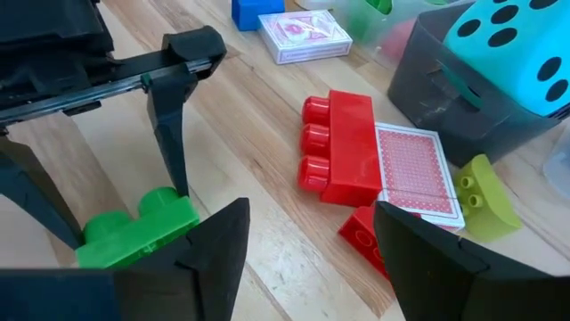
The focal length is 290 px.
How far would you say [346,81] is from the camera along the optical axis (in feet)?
1.029

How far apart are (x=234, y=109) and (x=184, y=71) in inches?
3.37

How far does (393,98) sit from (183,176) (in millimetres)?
223

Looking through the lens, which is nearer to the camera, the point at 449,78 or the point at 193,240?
the point at 193,240

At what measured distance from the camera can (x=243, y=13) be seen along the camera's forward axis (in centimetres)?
32.0

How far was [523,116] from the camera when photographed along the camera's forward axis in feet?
0.678

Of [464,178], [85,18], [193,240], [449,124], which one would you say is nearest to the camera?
[193,240]

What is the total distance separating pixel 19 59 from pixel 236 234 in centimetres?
14.6

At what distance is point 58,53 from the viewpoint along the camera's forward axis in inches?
5.82

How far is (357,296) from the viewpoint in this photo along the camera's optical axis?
18.9 cm

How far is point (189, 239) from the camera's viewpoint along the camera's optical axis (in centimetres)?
7.2

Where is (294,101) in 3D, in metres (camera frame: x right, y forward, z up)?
(0.009, 0.284, 0.059)

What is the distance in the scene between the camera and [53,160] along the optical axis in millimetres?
211

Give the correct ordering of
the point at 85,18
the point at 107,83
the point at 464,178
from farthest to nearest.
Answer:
the point at 464,178 > the point at 107,83 > the point at 85,18

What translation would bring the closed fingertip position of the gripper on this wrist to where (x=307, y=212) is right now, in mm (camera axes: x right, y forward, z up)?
(6, 109, -20)

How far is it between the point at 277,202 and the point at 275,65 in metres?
0.162

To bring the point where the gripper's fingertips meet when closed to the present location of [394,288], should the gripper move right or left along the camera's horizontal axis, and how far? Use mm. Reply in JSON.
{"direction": "right", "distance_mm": 23}

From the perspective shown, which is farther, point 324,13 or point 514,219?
point 324,13

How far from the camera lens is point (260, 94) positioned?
11.14 inches

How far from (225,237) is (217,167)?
0.158 meters

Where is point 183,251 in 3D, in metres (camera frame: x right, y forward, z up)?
(-0.023, 0.066, -0.020)

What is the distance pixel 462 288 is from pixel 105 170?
229 mm

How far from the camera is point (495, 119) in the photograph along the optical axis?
217 millimetres

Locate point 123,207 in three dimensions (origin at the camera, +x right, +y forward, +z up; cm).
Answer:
(-11.2, 19.9, -3.2)

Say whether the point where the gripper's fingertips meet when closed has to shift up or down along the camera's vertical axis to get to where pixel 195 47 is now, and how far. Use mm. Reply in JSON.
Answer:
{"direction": "up", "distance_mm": 90}

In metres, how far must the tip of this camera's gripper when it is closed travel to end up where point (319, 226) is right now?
0.109

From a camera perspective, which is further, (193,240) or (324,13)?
(324,13)
